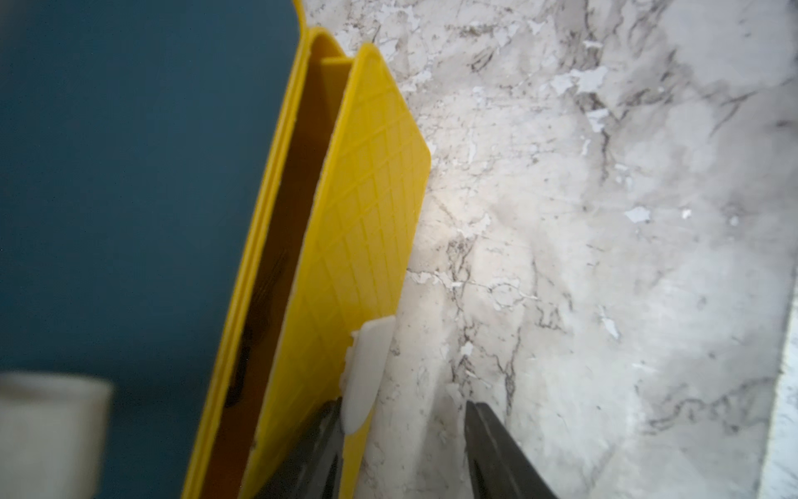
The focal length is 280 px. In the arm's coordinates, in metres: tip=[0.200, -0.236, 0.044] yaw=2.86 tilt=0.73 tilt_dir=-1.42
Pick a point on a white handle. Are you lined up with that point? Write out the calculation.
White handle: pixel (367, 375)
Going straight down, the gripper lands at: (430, 385)
Offset right in the picture ≈ -0.015 m
Offset up in the picture ≈ 0.009 m
Picture right, in the arm's axes = (cos(yaw), sin(yaw)) = (cos(2.86), sin(2.86)) = (-0.961, 0.278)
Picture up, in the arm's axes = (-sin(yaw), cos(yaw)) = (-0.278, -0.961)
Move = offset right · picture right + offset up · picture up = -0.015 · (-0.961, 0.278) + 0.009 · (-0.278, -0.961) = (0.012, -0.013) m
New position = tip + move = (0.200, -0.236) + (0.012, -0.013) = (0.212, -0.249) m
Distance to move = √(0.012² + (-0.013)²) = 0.018 m
Lined up (within 0.02 m)? 0.018 < 0.02, so yes
